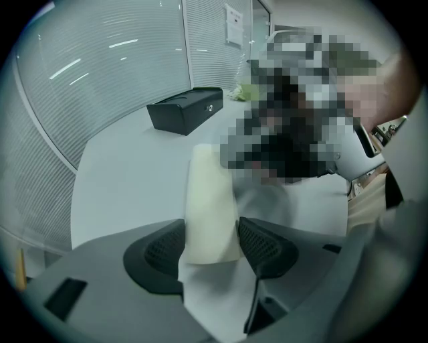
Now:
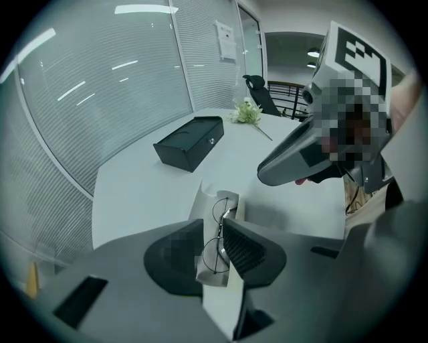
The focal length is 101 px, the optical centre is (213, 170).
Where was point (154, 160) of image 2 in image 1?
[147, 127]
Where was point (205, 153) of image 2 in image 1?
[203, 119]
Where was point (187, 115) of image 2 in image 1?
hidden
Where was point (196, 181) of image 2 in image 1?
[190, 144]
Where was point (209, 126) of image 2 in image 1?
[209, 94]
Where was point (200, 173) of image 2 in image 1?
[195, 138]
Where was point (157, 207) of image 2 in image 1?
[143, 168]
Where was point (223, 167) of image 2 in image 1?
[222, 132]
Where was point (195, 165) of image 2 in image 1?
[190, 128]
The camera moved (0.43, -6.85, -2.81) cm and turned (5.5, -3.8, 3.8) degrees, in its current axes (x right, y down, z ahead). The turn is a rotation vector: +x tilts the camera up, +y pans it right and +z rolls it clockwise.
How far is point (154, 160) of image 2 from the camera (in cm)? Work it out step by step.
Match in image 1: (147, 127)
Lens distortion: too large to triangulate
Depth by eye ≈ 37.9 cm
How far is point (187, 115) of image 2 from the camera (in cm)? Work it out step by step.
Match in image 1: hidden, so can't triangulate
Depth by eye ≈ 82.6 cm
